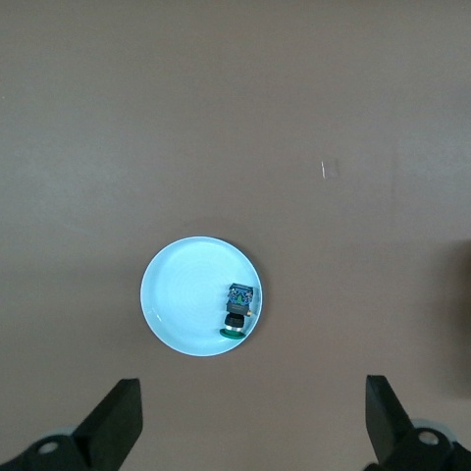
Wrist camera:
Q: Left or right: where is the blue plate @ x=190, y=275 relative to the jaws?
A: Left.
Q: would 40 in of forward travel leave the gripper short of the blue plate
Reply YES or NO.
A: NO.
